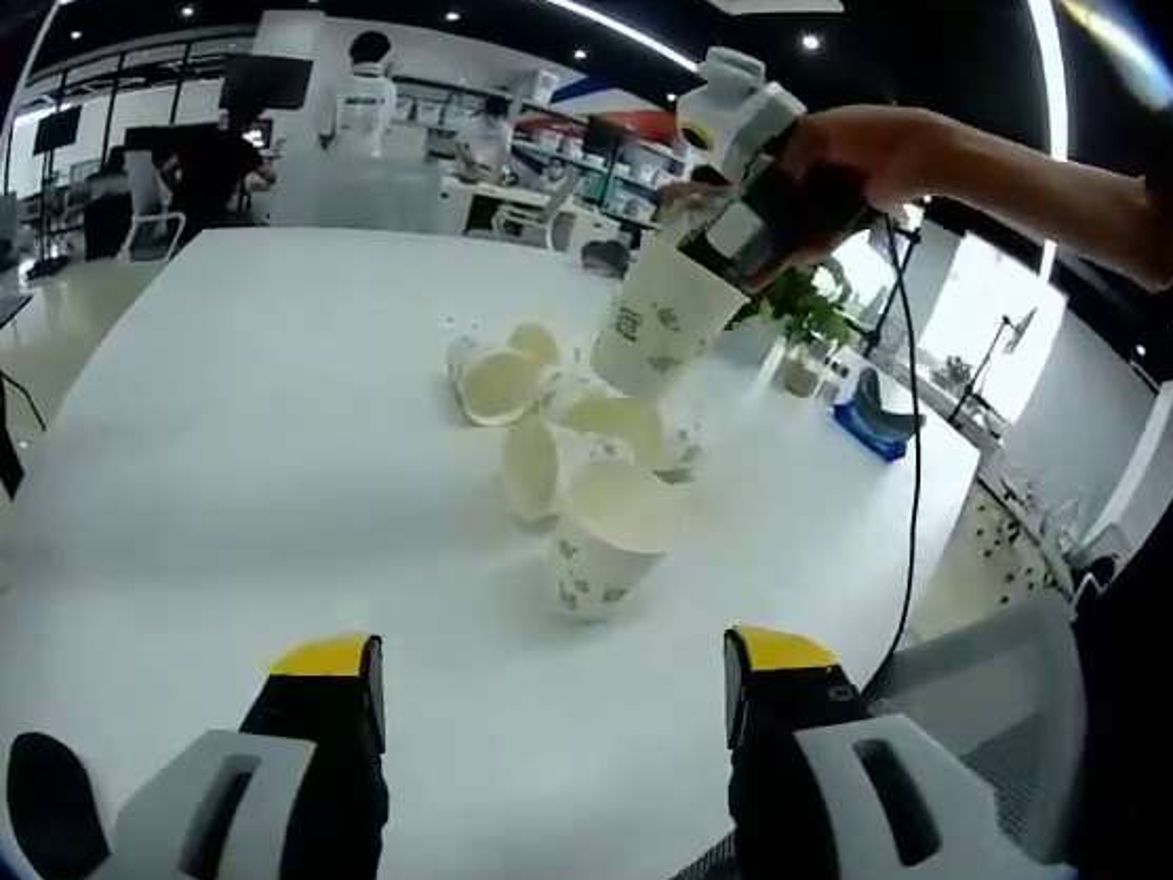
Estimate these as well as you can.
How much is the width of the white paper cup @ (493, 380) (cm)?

7.9 centimetres.

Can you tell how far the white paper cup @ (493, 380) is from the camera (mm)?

385 millimetres.

